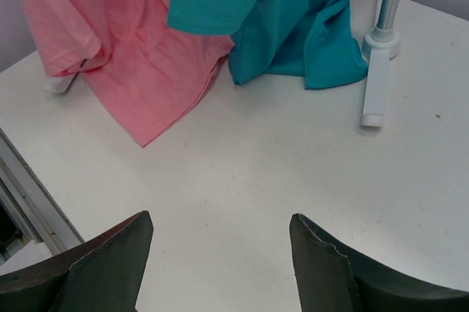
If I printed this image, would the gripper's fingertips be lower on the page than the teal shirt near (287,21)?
Yes.

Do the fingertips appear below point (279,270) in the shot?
No.

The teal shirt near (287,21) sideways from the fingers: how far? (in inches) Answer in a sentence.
To line the gripper up with the teal shirt near (287,21), it needs to move 3.3 inches right.

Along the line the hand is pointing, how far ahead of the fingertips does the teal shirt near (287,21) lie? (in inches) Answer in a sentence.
Measured along the approach axis, the fingertips are short of the teal shirt near (287,21) by 16.6 inches.

